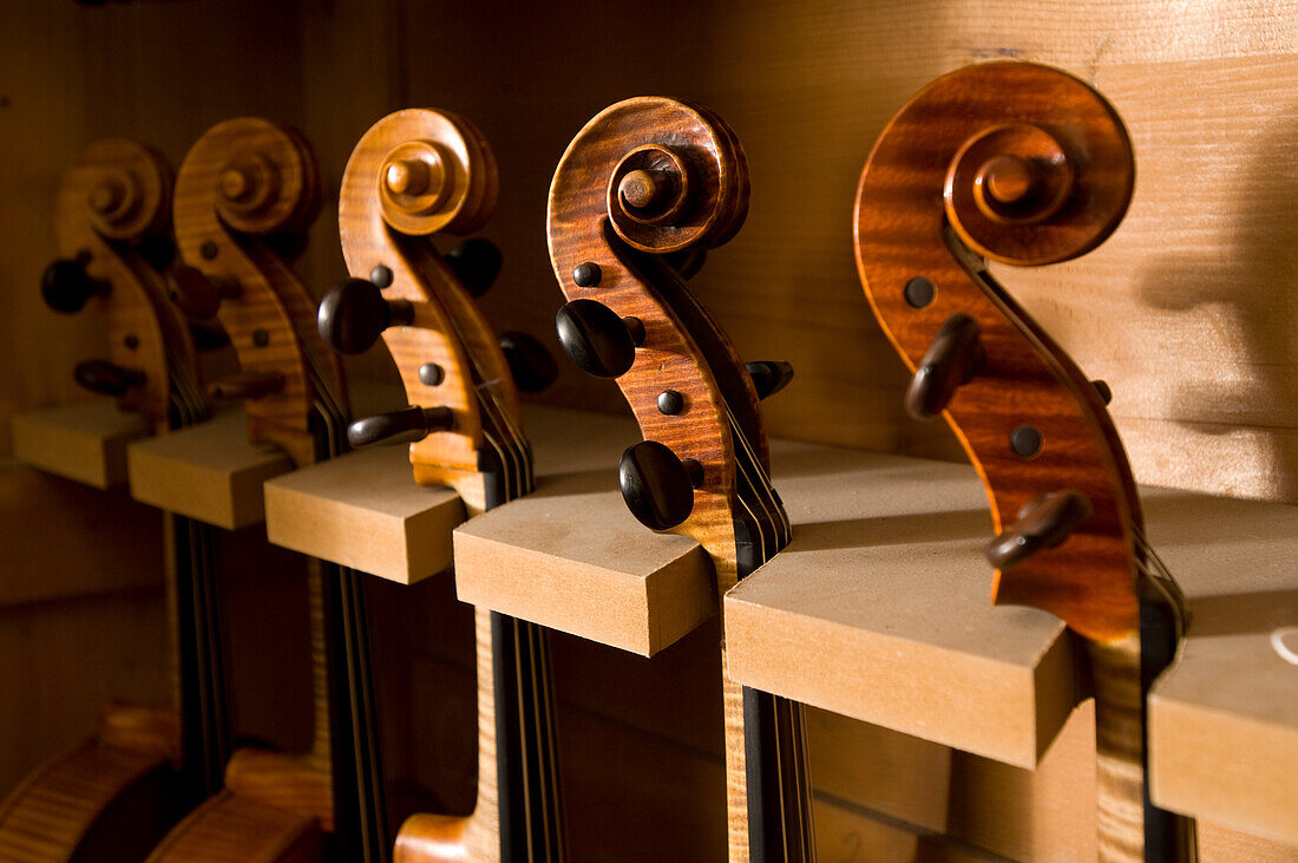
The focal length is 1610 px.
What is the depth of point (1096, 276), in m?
0.446
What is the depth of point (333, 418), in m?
0.513
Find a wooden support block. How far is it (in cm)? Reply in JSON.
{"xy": [899, 612], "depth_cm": 35.0}
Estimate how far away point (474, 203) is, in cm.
43.1
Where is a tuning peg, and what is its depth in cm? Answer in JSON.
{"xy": [1040, 527], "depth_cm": 32.6}
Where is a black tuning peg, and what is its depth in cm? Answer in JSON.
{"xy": [399, 426], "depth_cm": 43.0}
